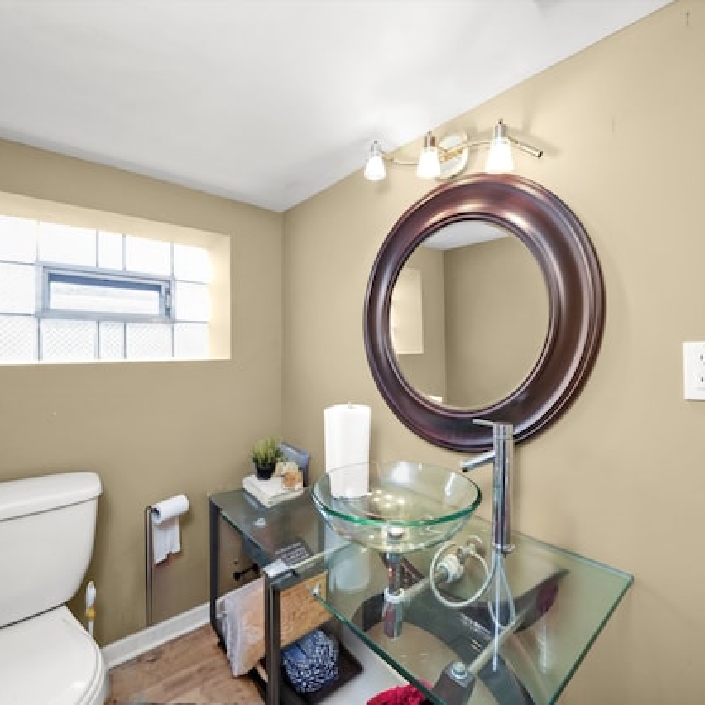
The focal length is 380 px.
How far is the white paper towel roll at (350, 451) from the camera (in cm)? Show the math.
Edge pixels: (348, 403), (348, 499)
Actual size ≈ 36.3 cm
Apparent size = 499 - 403 = 96 px
Depth = focal length · actual size / apparent size = 380 · 36.3 / 96 = 143.7 cm
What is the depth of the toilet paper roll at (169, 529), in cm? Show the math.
Edge pixels: (163, 500), (166, 560)
Actual size ≈ 27.1 cm
Apparent size = √((166 - 163)² + (560 - 500)²) = 60 px
Depth = focal length · actual size / apparent size = 380 · 27.1 / 60 = 171.6 cm
